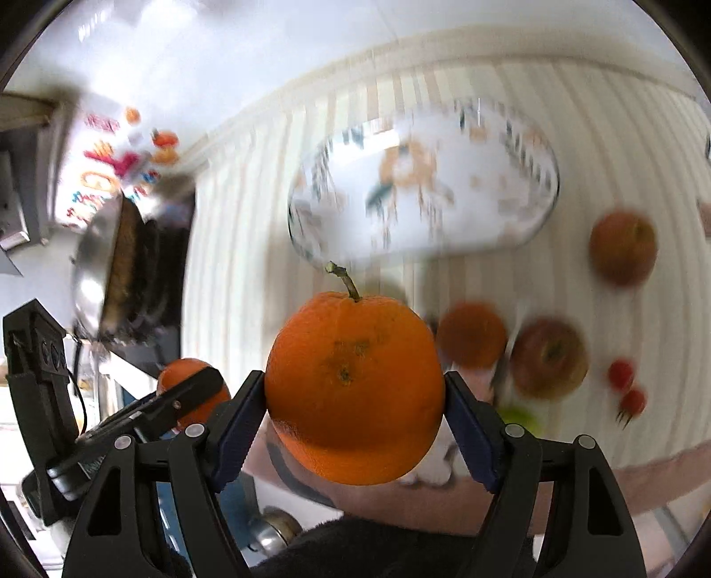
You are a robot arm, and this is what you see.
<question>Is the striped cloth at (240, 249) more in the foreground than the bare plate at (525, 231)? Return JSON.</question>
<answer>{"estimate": false}</answer>
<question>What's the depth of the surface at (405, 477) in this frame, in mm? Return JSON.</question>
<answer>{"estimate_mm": 218}</answer>
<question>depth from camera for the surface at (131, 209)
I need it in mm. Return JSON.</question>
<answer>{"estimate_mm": 360}</answer>
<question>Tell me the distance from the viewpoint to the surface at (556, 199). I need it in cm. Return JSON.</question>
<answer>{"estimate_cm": 16.4}</answer>
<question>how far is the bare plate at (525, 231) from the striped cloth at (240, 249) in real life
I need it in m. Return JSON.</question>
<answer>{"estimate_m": 0.339}</answer>
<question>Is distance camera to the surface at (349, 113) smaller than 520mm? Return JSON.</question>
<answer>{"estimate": true}</answer>
